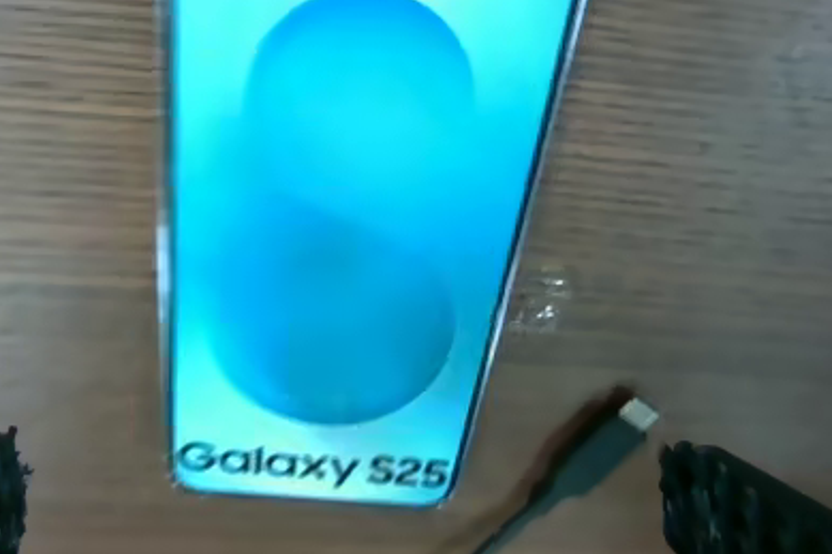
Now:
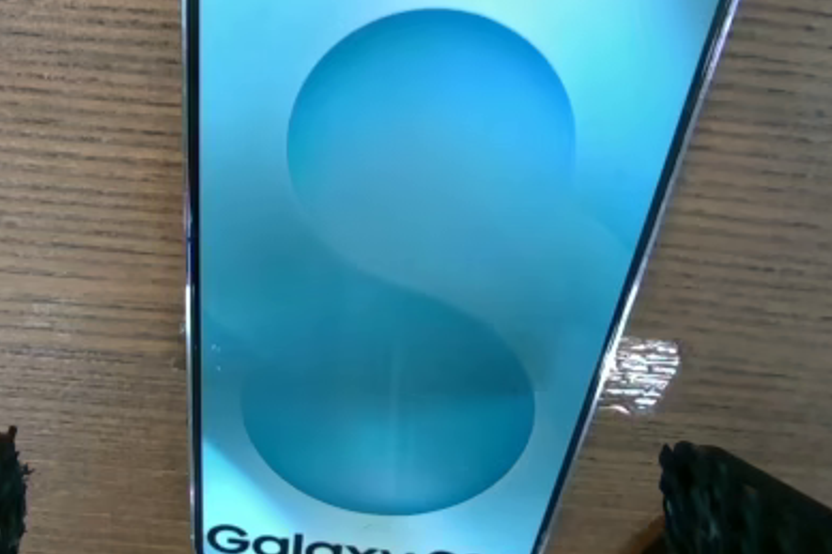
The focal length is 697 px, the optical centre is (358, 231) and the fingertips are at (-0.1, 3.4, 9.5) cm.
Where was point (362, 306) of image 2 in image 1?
[312, 240]
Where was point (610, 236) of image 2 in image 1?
[506, 178]
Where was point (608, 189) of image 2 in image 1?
[497, 137]
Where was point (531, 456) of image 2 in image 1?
[452, 367]
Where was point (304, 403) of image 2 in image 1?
[262, 320]
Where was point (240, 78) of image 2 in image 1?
[210, 42]
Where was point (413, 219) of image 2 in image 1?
[349, 158]
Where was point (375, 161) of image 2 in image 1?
[317, 110]
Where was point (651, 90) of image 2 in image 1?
[527, 56]
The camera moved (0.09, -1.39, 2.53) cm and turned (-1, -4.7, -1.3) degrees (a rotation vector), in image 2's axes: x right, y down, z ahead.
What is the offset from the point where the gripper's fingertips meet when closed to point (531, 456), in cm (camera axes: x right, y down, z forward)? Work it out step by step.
In image 1: (452, 367)
Lens distortion: small
With the camera's turn undone = (452, 367) rotated by (1, 4.7, 1.3) degrees = (508, 359)
Shift in y = 359 - 456 = -97 px
Pixels from centre = 359 - 231 = 128 px
Depth = (focal length * move down - pixels from centre * move ahead) / shift = (697 * (-1.39) - 128 * 2.53) / (-97) = (-968.83 - 323.84) / (-97) = -1292.67 / (-97) = 13.3 cm
Right of the camera = (x - centre x) * depth / focal length = (531 - 358) * 13.3 / 697 = 3.3 cm
Down from the camera = (y - centre y) * depth / focal length = (456 - 231) * 13.3 / 697 = 4.3 cm
From the fingertips = (right, down, depth) - fingertips = (3.3, 4.3, 13.3) - (-0.1, 3.4, 9.5) = (3.4, 0.9, 3.8) cm
Between the fingers? no
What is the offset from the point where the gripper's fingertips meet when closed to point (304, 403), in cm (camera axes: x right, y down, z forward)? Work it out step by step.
In image 1: (262, 320)
Lens distortion: small
With the camera's turn undone = (262, 320) rotated by (1, 4.7, 1.3) degrees = (318, 305)
Shift in y = 305 - 403 = -98 px
Pixels from centre = 305 - 231 = 74 px
Depth = (focal length * move down - pixels from centre * move ahead) / shift = (697 * (-1.39) - 74 * 2.53) / (-98) = (-968.83 - 187.22) / (-98) = -1156.05 / (-98) = 11.8 cm
Right of the camera = (x - centre x) * depth / focal length = (304 - 358) * 11.8 / 697 = -0.9 cm
Down from the camera = (y - centre y) * depth / focal length = (403 - 231) * 11.8 / 697 = 2.9 cm
From the fingertips = (right, down, depth) - fingertips = (-0.9, 2.9, 11.8) - (-0.1, 3.4, 9.5) = (-0.8, -0.5, 2.3) cm
Between the fingers? no
